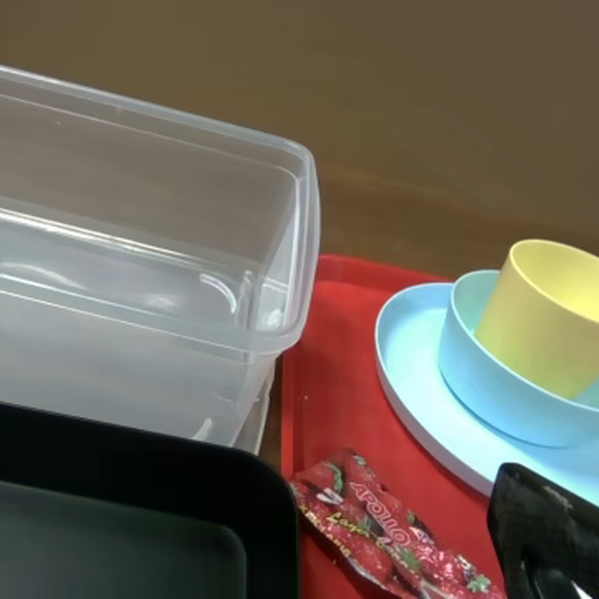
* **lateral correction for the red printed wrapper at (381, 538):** right
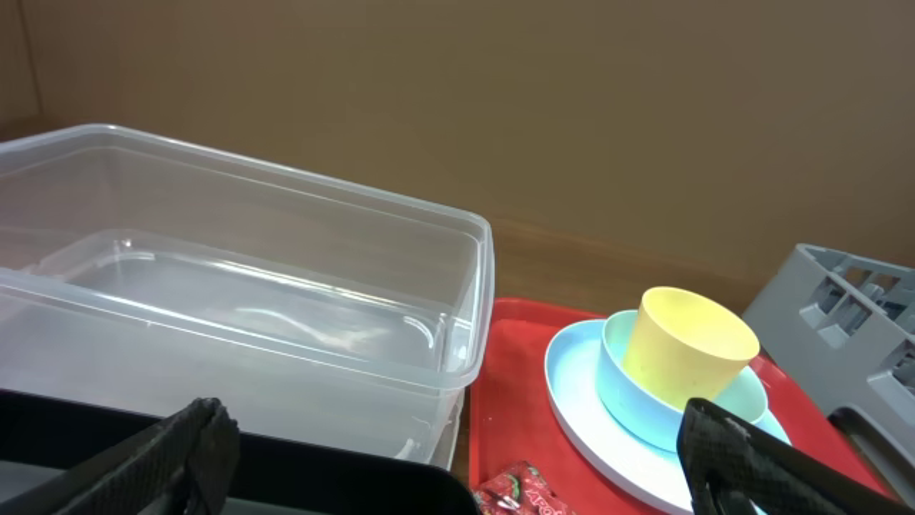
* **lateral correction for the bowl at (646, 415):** right
